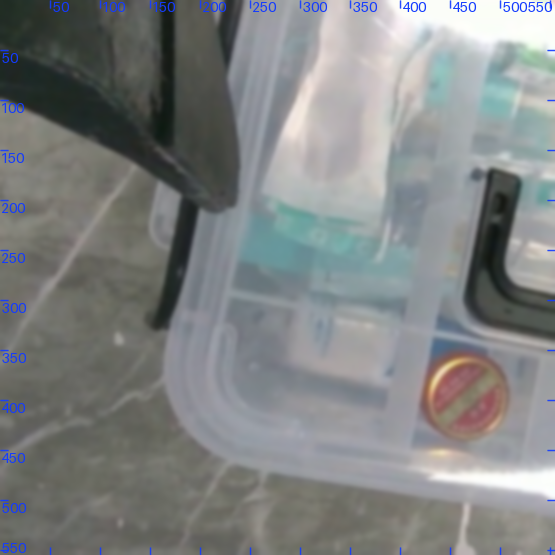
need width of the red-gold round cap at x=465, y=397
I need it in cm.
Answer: roughly 2.3 cm
